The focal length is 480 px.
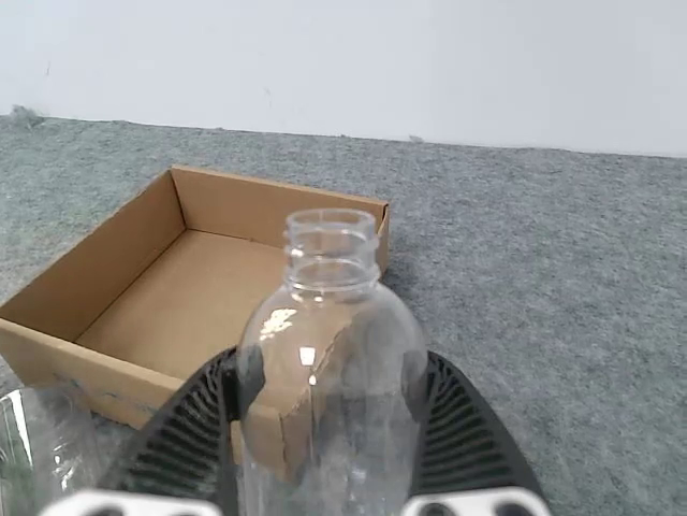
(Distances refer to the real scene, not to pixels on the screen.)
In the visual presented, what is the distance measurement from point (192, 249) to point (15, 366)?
0.414 feet

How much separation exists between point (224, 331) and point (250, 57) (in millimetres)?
267

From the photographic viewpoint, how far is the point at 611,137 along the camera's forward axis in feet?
1.362

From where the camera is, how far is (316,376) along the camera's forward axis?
10.4 centimetres

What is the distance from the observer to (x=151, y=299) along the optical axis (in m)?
0.301

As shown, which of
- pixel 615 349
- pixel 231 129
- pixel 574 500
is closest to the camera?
pixel 574 500

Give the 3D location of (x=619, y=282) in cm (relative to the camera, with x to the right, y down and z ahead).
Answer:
(16.6, 1.4, 30.2)

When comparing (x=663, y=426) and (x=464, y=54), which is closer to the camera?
(x=663, y=426)

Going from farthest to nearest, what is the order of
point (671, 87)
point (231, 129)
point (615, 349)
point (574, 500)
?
point (231, 129), point (671, 87), point (615, 349), point (574, 500)

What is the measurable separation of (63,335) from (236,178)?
0.132 metres

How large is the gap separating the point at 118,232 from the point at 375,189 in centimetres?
19.0

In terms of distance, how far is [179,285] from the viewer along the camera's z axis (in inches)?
12.22

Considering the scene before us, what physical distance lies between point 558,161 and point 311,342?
0.369 m

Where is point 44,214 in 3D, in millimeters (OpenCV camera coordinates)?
(-242, -35, 381)

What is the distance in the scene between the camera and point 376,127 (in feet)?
1.476

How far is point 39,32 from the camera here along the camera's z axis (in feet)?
1.488

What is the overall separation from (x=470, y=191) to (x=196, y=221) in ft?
0.684

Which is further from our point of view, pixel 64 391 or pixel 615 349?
pixel 615 349

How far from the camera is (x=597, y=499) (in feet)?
0.680

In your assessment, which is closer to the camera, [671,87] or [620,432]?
[620,432]

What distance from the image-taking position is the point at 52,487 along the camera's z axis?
0.715ft

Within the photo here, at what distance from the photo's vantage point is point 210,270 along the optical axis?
12.62 inches

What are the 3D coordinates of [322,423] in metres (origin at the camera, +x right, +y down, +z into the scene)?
(-0.007, 0.036, 0.106)
